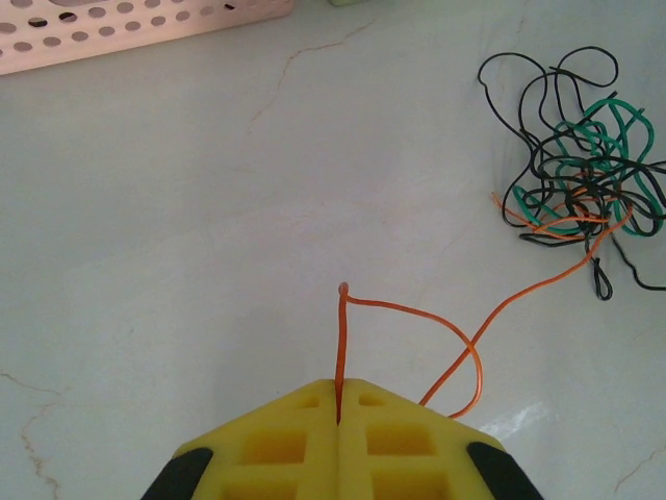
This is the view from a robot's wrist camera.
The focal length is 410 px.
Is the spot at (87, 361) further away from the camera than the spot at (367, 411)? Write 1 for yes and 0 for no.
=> 1
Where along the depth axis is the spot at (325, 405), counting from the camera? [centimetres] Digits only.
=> 7.7
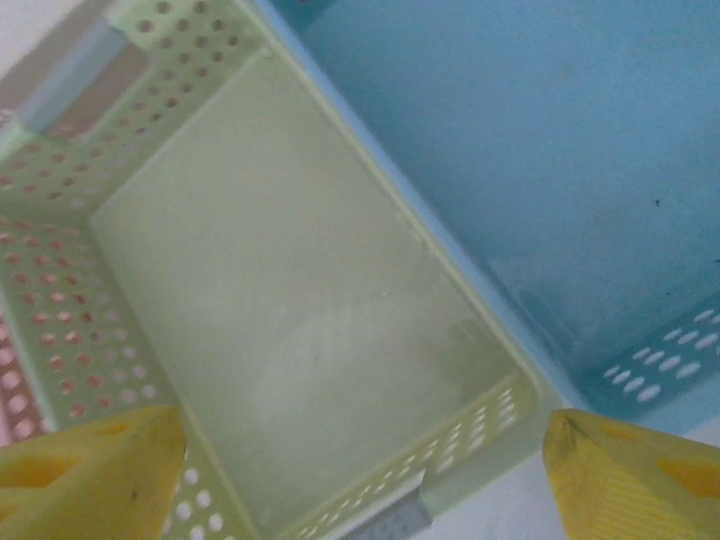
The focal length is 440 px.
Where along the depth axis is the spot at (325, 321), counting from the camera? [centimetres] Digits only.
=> 26.4
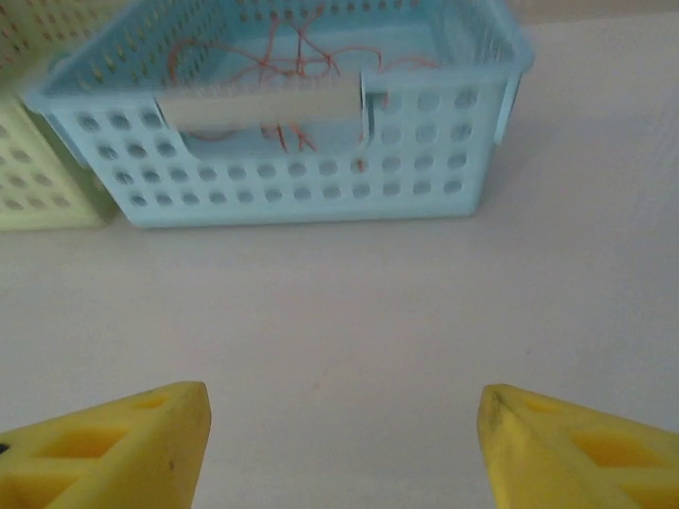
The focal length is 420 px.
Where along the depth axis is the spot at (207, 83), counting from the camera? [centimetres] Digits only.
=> 34.5
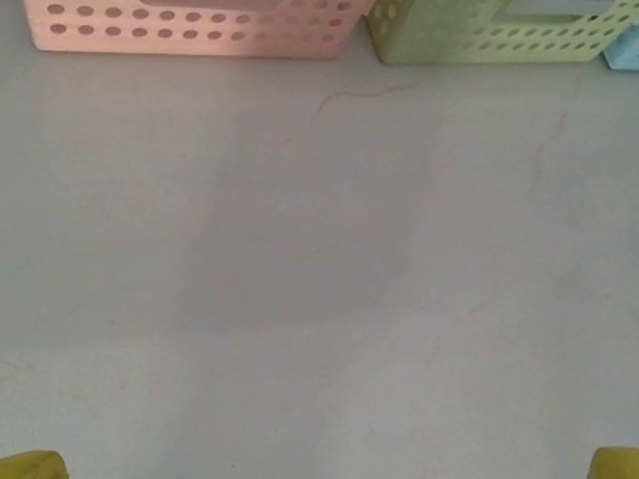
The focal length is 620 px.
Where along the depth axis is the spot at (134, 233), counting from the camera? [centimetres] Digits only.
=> 33.2
